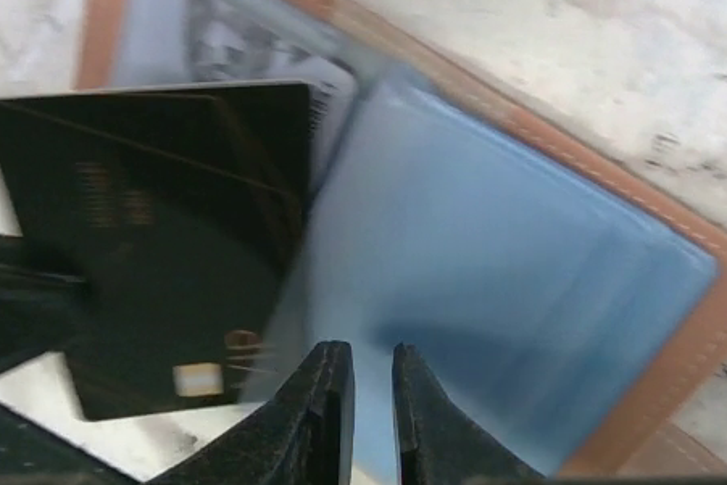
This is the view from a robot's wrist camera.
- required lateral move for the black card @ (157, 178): Left.
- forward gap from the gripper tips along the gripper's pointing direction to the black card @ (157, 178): 1.1 cm.
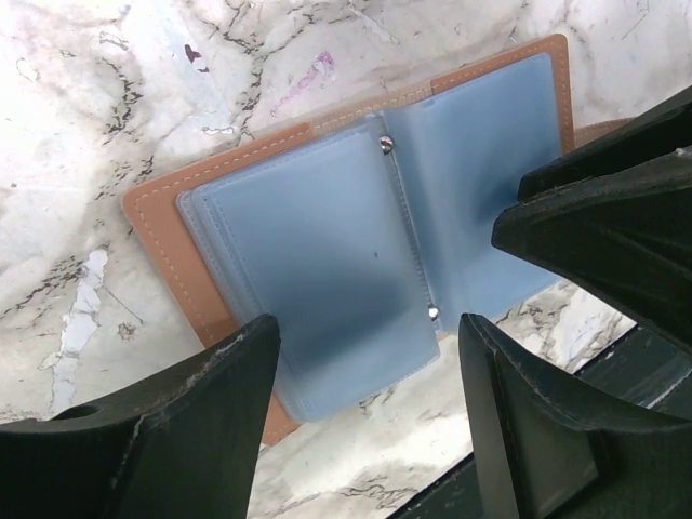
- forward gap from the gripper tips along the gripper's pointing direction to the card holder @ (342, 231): 2.5 cm.
